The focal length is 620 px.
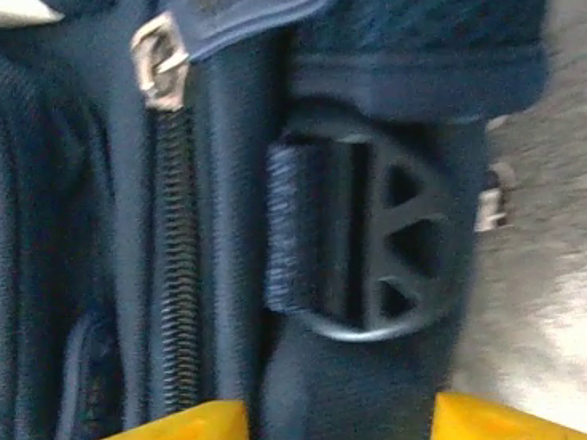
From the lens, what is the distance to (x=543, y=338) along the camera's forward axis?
0.12 metres

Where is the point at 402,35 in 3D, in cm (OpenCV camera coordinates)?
(1.4, -2.3, 7.6)

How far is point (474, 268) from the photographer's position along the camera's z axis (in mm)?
131

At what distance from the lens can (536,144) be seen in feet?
0.39

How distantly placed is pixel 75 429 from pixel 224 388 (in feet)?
0.15

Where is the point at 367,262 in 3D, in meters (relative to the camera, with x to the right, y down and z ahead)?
(0.010, 0.006, 0.087)

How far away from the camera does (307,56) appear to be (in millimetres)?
88

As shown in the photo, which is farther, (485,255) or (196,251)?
(485,255)

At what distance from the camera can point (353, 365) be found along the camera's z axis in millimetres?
96

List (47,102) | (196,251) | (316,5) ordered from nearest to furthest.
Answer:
(316,5), (196,251), (47,102)

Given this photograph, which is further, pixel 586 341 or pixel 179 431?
pixel 586 341

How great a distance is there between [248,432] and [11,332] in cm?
5.9

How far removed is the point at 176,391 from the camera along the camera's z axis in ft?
0.37

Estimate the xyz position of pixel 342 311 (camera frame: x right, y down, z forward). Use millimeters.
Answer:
(7, 13, 90)

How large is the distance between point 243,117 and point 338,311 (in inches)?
1.25

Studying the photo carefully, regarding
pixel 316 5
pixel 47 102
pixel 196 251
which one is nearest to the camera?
pixel 316 5

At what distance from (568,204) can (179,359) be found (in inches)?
3.03

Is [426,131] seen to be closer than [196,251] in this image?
Yes

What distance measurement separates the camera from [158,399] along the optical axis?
0.377 ft

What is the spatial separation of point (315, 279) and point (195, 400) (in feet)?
0.12

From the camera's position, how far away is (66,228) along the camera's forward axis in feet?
0.43

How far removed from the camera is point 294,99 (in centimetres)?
9.2
